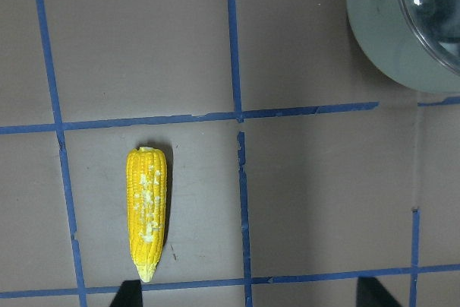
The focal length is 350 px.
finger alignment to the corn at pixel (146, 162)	left by 10.4 cm; up by 2.4 cm
